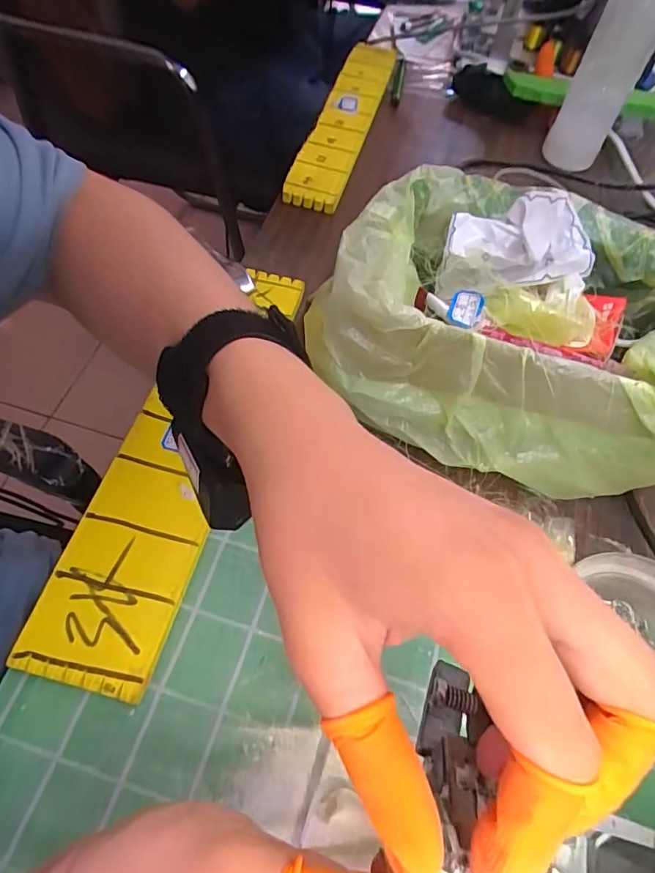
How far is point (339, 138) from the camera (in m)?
0.589
